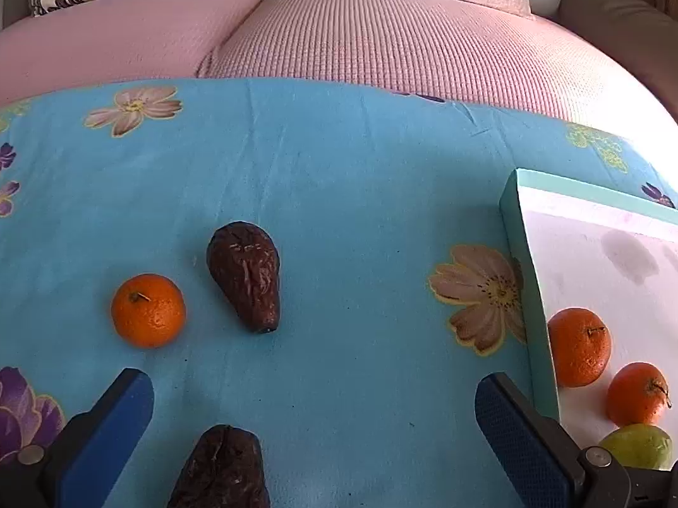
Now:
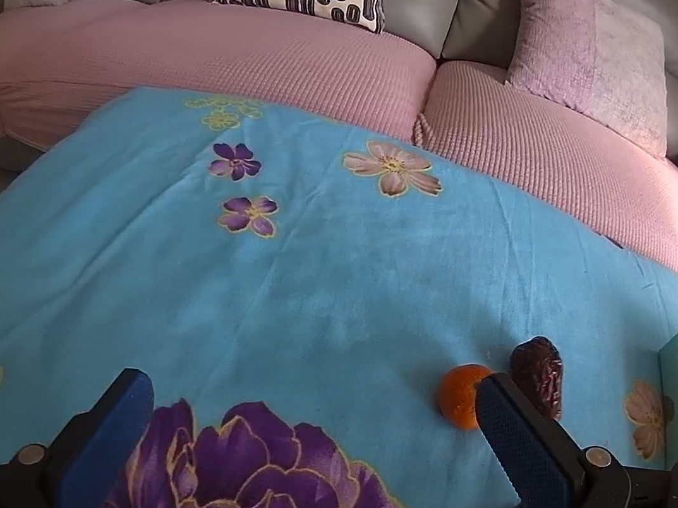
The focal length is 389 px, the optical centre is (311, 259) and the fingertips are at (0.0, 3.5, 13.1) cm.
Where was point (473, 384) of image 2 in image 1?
[130, 297]
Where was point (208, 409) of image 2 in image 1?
out of view
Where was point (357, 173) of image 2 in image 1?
[94, 127]
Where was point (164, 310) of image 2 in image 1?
out of view
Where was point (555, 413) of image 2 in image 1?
[262, 311]
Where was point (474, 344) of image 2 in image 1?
[177, 253]
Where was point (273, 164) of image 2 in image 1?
[25, 149]
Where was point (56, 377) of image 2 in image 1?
out of view
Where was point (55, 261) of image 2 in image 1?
out of view
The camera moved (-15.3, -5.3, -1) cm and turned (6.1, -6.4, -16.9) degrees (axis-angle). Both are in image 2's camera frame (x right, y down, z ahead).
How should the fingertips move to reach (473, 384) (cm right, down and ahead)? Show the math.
Match in image 1: (130, 297)
Lens distortion: too large to triangulate
Depth by eye ≈ 18.0 cm
Right of the camera ≈ 8.3 cm
Down from the camera ≈ 6.4 cm
From the fingertips = (right, down, depth) − fingertips = (8.3, 6.4, 18.0) − (0.0, 3.5, 13.1) = (8.3, 2.9, 4.9) cm
Is that point where the fingertips would close? no
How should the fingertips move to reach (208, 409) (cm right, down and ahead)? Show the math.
Match in image 1: out of view, so can't triangulate
Depth by eye ≈ 17.1 cm
Right of the camera ≈ -4.9 cm
Down from the camera ≈ 7.2 cm
From the fingertips = (right, down, depth) − fingertips = (-4.9, 7.2, 17.1) − (0.0, 3.5, 13.1) = (-4.9, 3.7, 4.0) cm
Is that point where the fingertips would close? no
